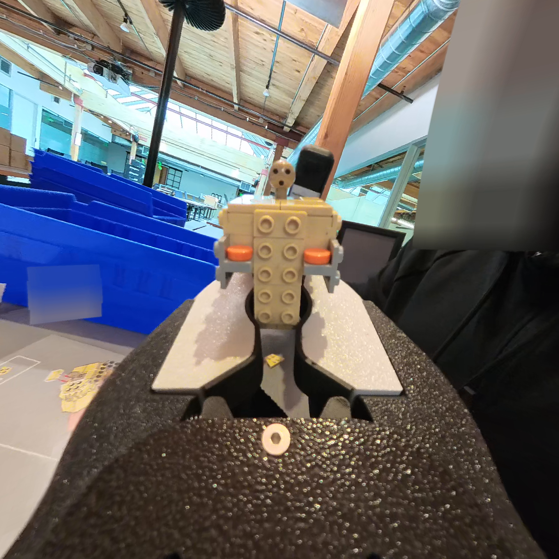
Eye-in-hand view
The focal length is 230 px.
1. How big is the depth gap between the point at [66, 52] and the point at [337, 97]? I need it in inches.
113.9
2. How much distance separates the camera from the point at [262, 391]? I need it in inches.
9.1
3. the depth at the point at [317, 241]? I need it in inches.
3.0
4. Of the point at [55, 352] and the point at [362, 104], which has the smaller depth?
point at [55, 352]
5. Checking: how far is the point at [501, 343] from my camera right now? I need it in inches.
9.0
6. I need the actual distance from the point at [501, 343] to the point at [55, 352], not the on-screen one. I need it in inches.
16.0
7. How far is it from the point at [66, 52] over to the point at [337, 97]? I need it in inches.
240.1
8. Estimate how far the point at [262, 391] lies from the point at [317, 241] in the physical scene. I need it in inches.
7.9
